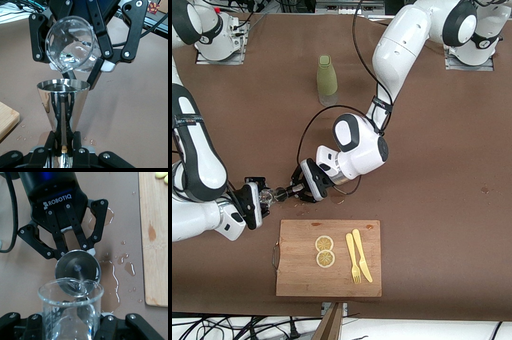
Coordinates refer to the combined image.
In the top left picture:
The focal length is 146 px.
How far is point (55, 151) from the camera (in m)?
0.142
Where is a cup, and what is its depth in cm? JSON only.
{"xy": [71, 49], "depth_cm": 16.9}
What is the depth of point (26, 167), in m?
0.090
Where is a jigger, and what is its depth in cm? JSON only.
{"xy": [62, 105], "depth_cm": 11.3}
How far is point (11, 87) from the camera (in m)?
0.281
